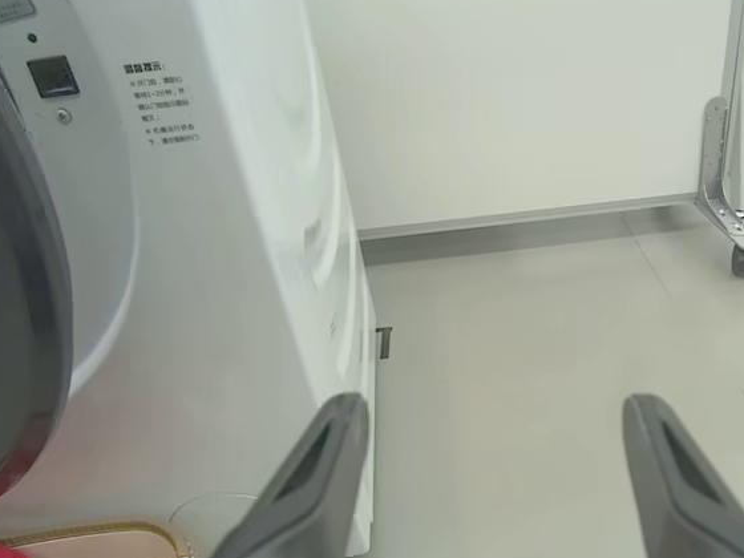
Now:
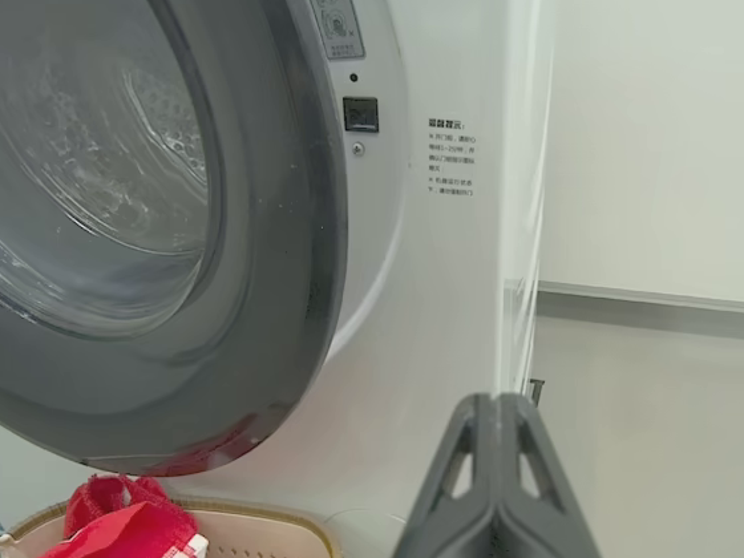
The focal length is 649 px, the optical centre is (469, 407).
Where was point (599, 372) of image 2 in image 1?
[442, 306]
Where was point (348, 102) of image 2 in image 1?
[36, 66]
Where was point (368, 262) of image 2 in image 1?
[117, 236]
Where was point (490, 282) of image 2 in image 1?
[253, 237]
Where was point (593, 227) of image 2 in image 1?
[400, 163]
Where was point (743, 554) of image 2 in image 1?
[601, 443]
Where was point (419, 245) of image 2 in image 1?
[160, 204]
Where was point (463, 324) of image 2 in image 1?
[236, 279]
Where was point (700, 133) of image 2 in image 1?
[479, 46]
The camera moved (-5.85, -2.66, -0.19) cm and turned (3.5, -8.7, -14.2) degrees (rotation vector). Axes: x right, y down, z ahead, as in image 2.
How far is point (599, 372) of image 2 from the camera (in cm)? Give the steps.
Same point in image 1: (442, 306)
Lens distortion: small
Corrected for the turn = (442, 306) rotated by (-3.5, 8.7, 14.2) degrees = (561, 354)
Disparity in x = 561 - 599 = -38 px
Pixels from centre = 561 - 469 = 92 px
Depth = (focal length * move right - pixels from centre * move ahead) / disparity = (649 * (-5.85) - 92 * (-0.19)) / (-38) = (-3796.65 - (-17.48)) / (-38) = -3779.17 / (-38) = 99.5 cm
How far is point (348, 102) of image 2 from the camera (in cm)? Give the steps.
Same point in image 1: (36, 66)
Lens distortion: too large to triangulate
Depth by eye ≈ 38.6 cm
